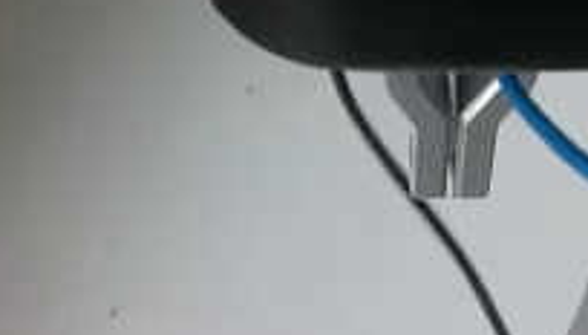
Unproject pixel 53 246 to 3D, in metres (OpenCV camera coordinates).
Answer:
(-0.370, 0.122, 1.409)

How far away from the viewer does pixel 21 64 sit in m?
1.729

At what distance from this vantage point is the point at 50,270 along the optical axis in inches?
54.54

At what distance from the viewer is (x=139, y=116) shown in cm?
147.1

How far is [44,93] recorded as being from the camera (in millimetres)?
1641

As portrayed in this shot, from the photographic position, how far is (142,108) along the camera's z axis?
1.481 m

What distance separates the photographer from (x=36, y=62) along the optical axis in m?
1.708

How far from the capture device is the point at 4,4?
188.7 cm

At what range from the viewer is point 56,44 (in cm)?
170.8

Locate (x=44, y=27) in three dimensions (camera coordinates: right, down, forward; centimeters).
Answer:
(-48.3, -27.4, 176.5)

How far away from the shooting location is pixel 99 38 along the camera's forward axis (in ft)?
5.418

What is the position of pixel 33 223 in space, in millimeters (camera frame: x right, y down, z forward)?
(-416, 90, 1464)
